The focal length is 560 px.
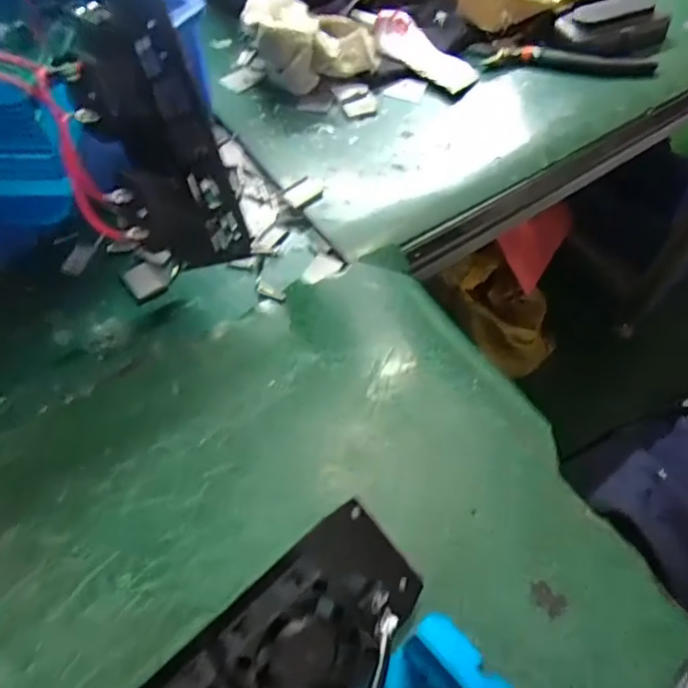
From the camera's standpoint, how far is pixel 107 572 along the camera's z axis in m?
0.25

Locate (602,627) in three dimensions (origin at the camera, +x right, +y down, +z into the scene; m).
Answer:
(0.111, 0.122, 0.233)

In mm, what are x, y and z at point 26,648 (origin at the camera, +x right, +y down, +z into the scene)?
(-124, 120, 230)

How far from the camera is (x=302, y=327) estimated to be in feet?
1.02

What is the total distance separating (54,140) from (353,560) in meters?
0.21

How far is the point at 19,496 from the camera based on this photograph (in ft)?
0.87

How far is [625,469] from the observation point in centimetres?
41.6

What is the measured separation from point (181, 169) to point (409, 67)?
23.3cm

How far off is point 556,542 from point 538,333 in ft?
2.74

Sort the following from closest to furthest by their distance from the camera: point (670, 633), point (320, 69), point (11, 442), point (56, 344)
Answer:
point (670, 633), point (11, 442), point (56, 344), point (320, 69)

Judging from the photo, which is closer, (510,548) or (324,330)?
(510,548)

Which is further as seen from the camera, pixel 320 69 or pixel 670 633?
pixel 320 69

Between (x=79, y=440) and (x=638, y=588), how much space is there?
268mm

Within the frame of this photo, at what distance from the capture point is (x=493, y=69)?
43.8 cm

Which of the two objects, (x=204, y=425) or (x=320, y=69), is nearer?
(x=204, y=425)

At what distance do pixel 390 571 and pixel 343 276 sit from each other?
0.552 feet

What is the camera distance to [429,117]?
1.358 feet

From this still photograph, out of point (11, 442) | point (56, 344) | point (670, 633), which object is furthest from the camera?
point (56, 344)

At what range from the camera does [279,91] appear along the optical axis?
1.369ft

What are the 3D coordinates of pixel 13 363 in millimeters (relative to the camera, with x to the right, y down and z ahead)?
(-170, 10, 301)

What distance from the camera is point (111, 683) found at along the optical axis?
0.22m

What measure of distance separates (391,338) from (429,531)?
10.4 cm

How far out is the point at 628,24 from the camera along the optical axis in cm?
44.4
